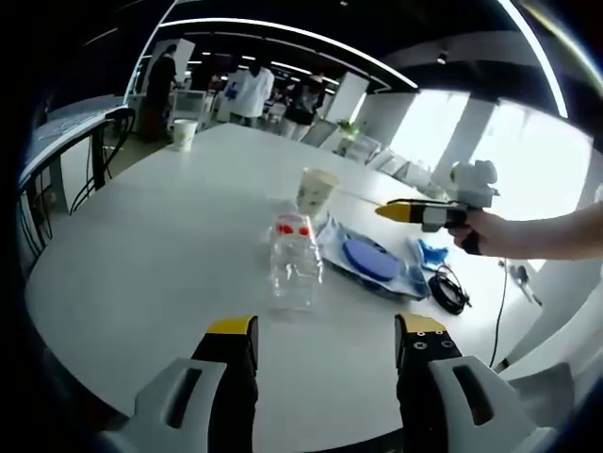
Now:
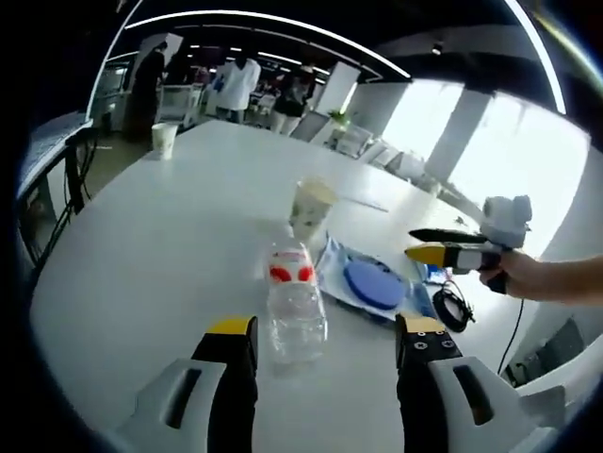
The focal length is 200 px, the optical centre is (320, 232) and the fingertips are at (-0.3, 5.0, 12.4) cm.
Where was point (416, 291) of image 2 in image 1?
[412, 271]
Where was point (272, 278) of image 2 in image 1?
[276, 233]
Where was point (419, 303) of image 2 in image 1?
[413, 280]
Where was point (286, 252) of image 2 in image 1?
[291, 215]
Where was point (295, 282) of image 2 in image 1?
[296, 235]
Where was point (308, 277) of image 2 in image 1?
[308, 234]
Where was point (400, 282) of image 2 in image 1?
[396, 261]
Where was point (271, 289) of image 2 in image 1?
[275, 245]
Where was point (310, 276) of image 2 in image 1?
[310, 233]
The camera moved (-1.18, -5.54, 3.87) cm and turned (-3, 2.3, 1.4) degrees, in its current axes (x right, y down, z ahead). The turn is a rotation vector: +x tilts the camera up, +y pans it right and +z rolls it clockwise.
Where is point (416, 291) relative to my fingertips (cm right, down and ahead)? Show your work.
Match in image 1: (412, 271)
Lens distortion: too large to triangulate
Depth by eye ~ 31.7 cm
Right of the camera ~ 17.1 cm
Down from the camera ~ 10.3 cm
Offset = (right, down, depth) - fingertips = (17.1, 10.3, 31.7) - (-0.3, 5.0, 12.4) = (17.4, 5.3, 19.3) cm
Between the fingers? no
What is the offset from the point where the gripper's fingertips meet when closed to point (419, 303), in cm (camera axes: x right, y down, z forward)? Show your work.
Match in image 1: (413, 280)
Lens distortion: too large to triangulate
Depth by eye ~ 29.1 cm
Right of the camera ~ 16.6 cm
Down from the camera ~ 11.8 cm
Offset = (right, down, depth) - fingertips = (16.6, 11.8, 29.1) - (-0.3, 5.0, 12.4) = (16.9, 6.8, 16.7) cm
Between the fingers? no
